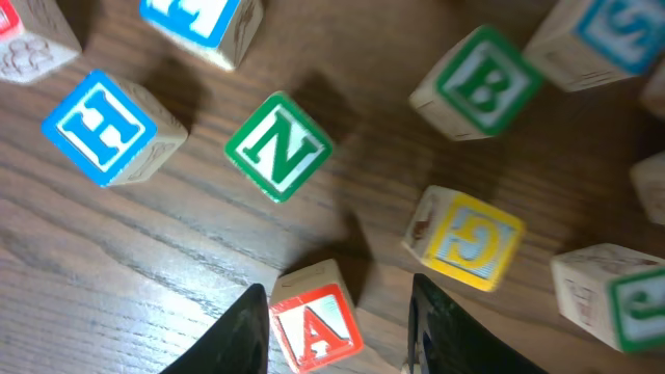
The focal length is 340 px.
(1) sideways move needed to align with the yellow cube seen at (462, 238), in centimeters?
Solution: Right: 4.9 cm.
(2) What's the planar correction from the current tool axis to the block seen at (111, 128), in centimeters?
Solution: Left: 7.6 cm and up: 4.1 cm.
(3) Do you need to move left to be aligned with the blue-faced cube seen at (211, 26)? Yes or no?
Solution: Yes.
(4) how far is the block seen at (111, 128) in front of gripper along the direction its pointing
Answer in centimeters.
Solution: 4.2 cm.
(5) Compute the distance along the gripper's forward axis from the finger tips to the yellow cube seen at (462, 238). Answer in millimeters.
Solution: 34 mm.
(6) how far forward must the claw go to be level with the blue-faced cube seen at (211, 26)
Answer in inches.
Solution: 2.2 in.
